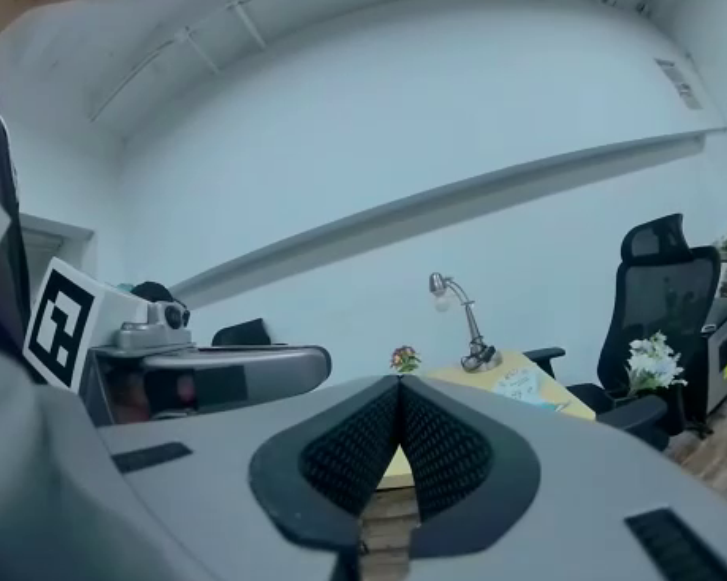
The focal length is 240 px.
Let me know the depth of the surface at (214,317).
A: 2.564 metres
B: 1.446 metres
B

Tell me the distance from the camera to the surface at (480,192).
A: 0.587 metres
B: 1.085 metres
B

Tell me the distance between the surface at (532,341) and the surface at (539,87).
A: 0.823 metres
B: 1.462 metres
B

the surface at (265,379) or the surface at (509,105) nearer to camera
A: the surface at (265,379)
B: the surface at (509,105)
A

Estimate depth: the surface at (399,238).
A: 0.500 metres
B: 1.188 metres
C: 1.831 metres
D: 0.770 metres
B

